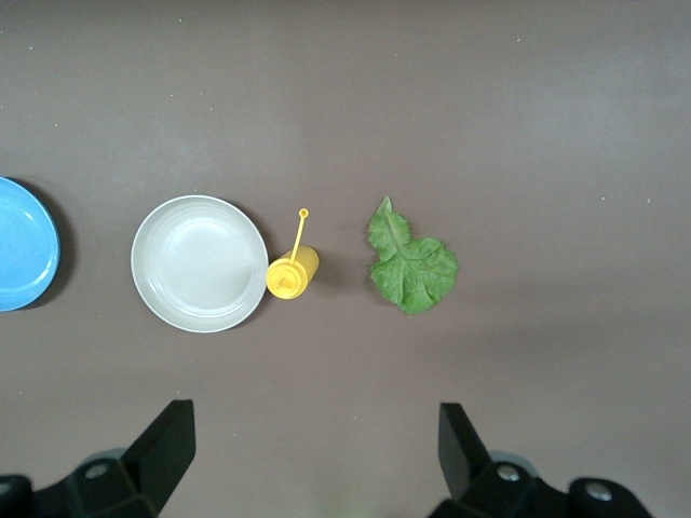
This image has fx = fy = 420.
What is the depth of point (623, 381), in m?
0.631
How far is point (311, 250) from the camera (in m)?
0.582
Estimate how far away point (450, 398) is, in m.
0.641
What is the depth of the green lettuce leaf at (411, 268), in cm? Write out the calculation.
Real size ~ 14.2 cm
Edges: (369, 232), (443, 295)
Size in pixels = sqrt((443 - 369)**2 + (295 - 232)**2) = 97 px
Depth = focal length * real size / size in pixels = 420 * 14.2 / 97 = 61.5 cm
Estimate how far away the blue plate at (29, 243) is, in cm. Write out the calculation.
Real size ~ 16.1 cm
Edges: (29, 192), (29, 302)
Size in pixels = 302 - 192 = 110 px
Depth = focal length * real size / size in pixels = 420 * 16.1 / 110 = 61.5 cm
